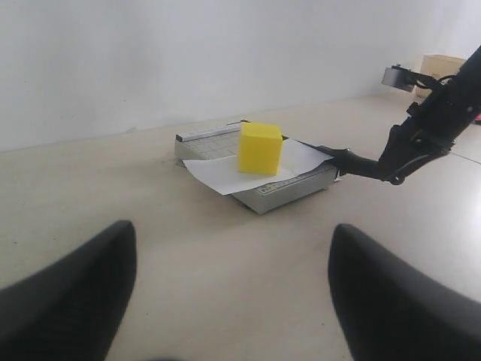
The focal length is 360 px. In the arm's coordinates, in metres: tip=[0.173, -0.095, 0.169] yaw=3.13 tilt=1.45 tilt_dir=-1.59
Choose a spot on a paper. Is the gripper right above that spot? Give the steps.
Paper: pixel (219, 169)
Where the gripper would land: below the picture
Error right in the picture ≈ -0.002 m
Error up in the picture ≈ 0.393 m
Picture right, in the arm's axes = (cos(yaw), sin(yaw)) = (cos(3.13), sin(3.13)) = (-1.000, 0.012)
Picture up, in the arm's axes = (-sin(yaw), cos(yaw)) = (-0.012, -1.000)
Move = error right × picture right + error up × picture up = -0.002 × (-1.000, 0.012) + 0.393 × (-0.012, -1.000) = (-0.003, -0.393) m
New position = tip + move = (0.173, -0.095) + (-0.003, -0.393) = (0.170, -0.488) m
Length of the move = √((-0.003)² + (-0.393)²) = 0.393 m
Lined up (within 0.02 m)? 0.393 ≥ 0.02, so no
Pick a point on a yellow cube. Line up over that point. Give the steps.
Yellow cube: pixel (261, 149)
Where the gripper would land: below the picture
Error right in the picture ≈ 0.057 m
Error up in the picture ≈ 0.393 m
Picture right, in the arm's axes = (cos(yaw), sin(yaw)) = (cos(3.13), sin(3.13)) = (-1.000, 0.012)
Picture up, in the arm's axes = (-sin(yaw), cos(yaw)) = (-0.012, -1.000)
Move = error right × picture right + error up × picture up = 0.057 × (-1.000, 0.012) + 0.393 × (-0.012, -1.000) = (-0.062, -0.392) m
New position = tip + move = (0.173, -0.095) + (-0.062, -0.392) = (0.111, -0.487) m
Length of the move = √((-0.062)² + (-0.392)²) = 0.397 m
Lined up before moving (within 0.02 m)? 0.397 ≥ 0.02, so no
